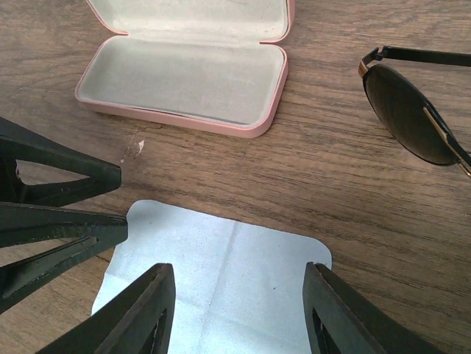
How much farther forward along the gripper's pointing direction is the open pink case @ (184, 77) than the fingertips?
Answer:
16.4 centimetres
Range to the sunglasses?
Answer:
12.5 centimetres
Give the two-axis move, ignoring depth, that centers the gripper on the sunglasses.
Answer:
right: 7.6 centimetres, up: 4.5 centimetres
